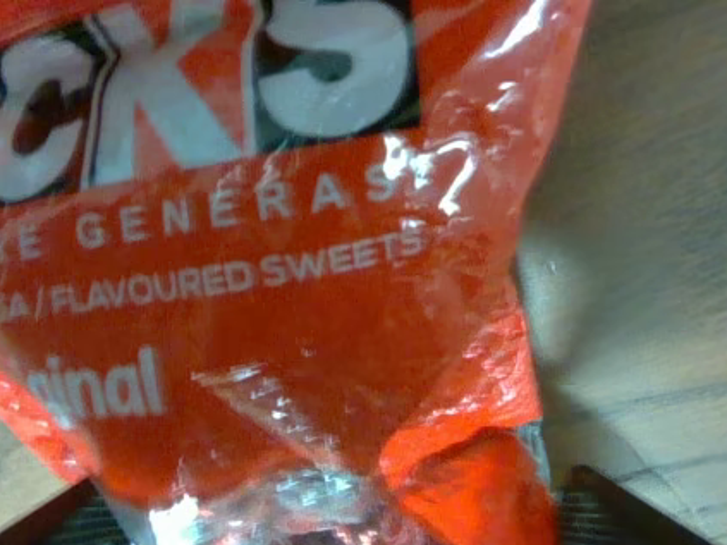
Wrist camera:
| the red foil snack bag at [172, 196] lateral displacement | Left by 0.02 m |
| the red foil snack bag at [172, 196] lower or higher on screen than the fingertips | Higher |
